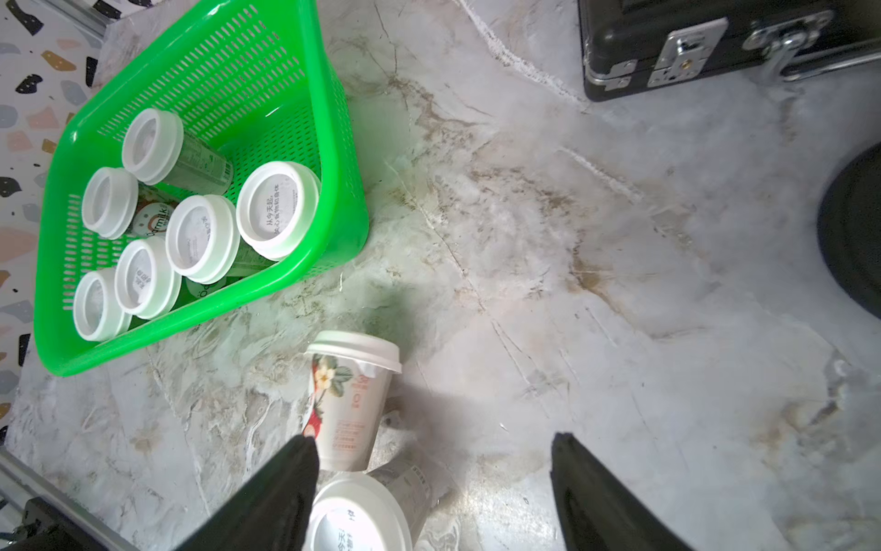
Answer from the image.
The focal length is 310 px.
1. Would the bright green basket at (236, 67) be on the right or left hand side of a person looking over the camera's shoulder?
left
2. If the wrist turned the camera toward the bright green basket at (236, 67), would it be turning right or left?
left
